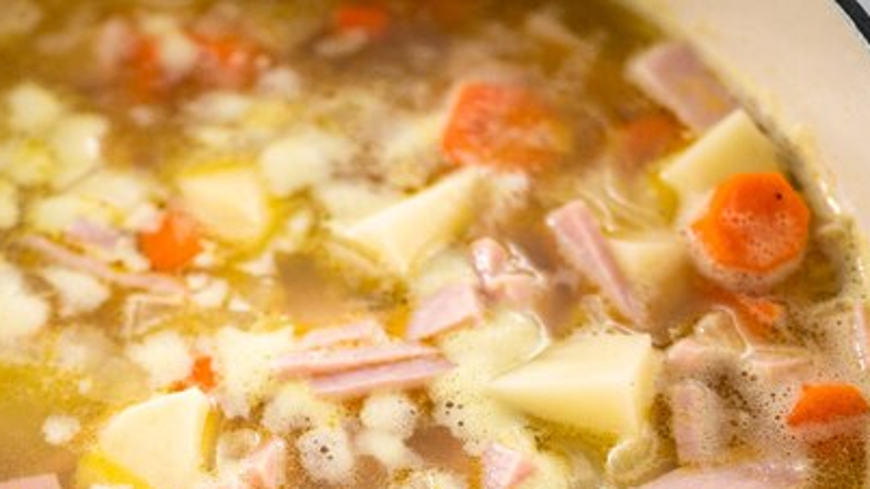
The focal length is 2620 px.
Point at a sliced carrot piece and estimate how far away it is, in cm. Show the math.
Pixel: (505, 128)
Endpoints: (449, 120), (570, 139)
Apparent size = √((570 − 449)² + (139 − 120)²) = 122 px
Actual size ≈ 2.5 cm
Depth = focal length × actual size / apparent size = 2620 × 2.5 / 122 = 53.7 cm
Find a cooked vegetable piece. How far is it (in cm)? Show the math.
Pixel: (587, 384)
Endpoints: (492, 390), (656, 377)
Apparent size = √((656 − 492)² + (390 − 377)²) = 165 px
Actual size ≈ 3.0 cm
Depth = focal length × actual size / apparent size = 2620 × 3.0 / 165 = 47.6 cm
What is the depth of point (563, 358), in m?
0.49
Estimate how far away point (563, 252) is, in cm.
50.8
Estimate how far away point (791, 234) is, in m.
0.50
